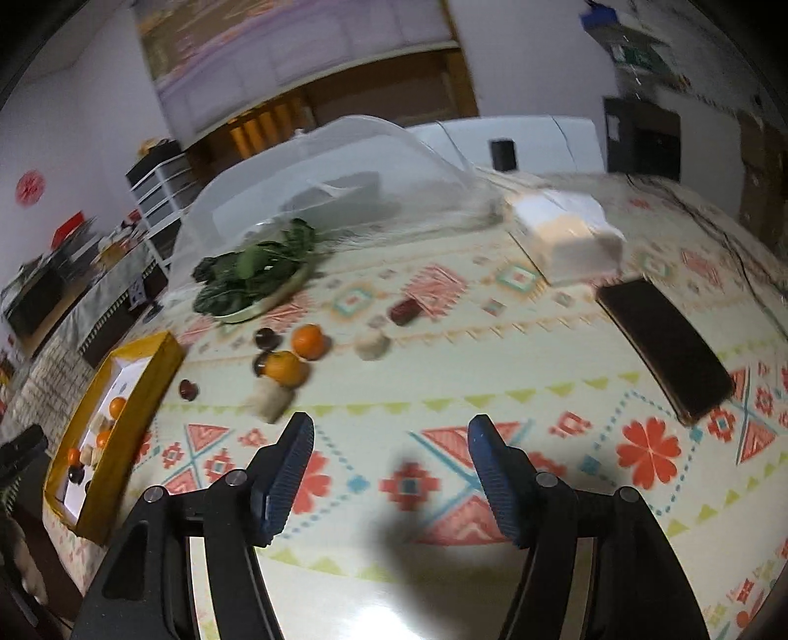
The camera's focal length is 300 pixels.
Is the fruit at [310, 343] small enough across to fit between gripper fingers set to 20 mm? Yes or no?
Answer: no
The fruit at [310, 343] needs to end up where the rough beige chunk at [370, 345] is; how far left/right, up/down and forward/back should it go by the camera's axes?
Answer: right: 55 mm, then down: 1 mm, then back: 16 mm
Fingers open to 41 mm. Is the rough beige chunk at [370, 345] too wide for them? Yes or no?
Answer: no
